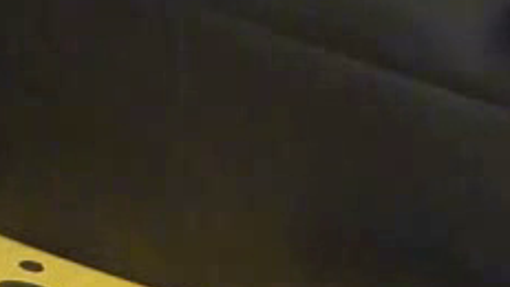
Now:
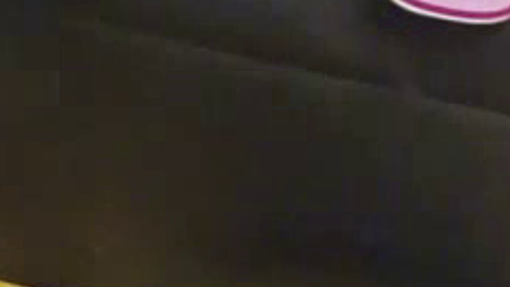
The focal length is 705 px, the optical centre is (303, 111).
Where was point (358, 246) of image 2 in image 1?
[461, 263]
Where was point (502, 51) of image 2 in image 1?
out of view
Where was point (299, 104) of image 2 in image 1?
[423, 119]
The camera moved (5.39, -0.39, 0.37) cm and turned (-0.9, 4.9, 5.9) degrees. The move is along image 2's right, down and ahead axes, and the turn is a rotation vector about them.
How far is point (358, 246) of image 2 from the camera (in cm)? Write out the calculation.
Same point in image 1: (461, 263)
Lens distortion: too large to triangulate
Depth: about 61.5 cm
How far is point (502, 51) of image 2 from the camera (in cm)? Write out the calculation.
Same point in image 1: out of view, so can't triangulate
Depth: about 58.5 cm
